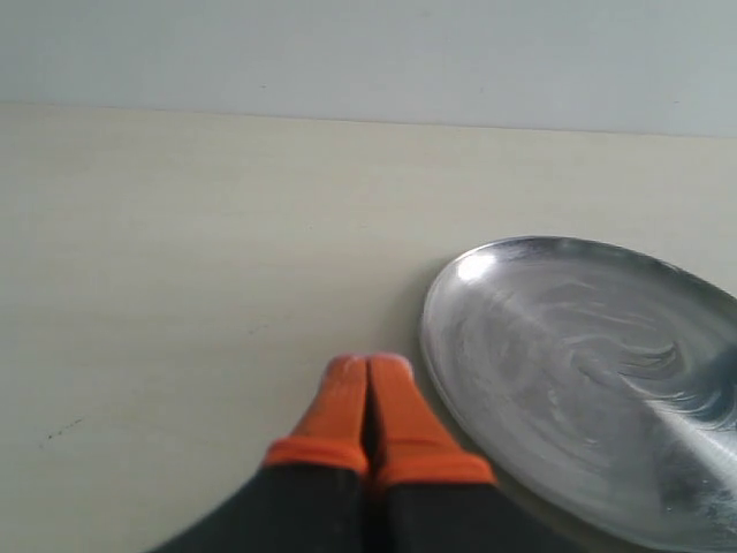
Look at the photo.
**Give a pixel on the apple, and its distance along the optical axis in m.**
The camera can't see the apple from here.

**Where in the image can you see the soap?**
I can't find the soap in this picture.

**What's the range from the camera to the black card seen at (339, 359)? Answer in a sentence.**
I can't answer that: there isn't a black card in the photo.

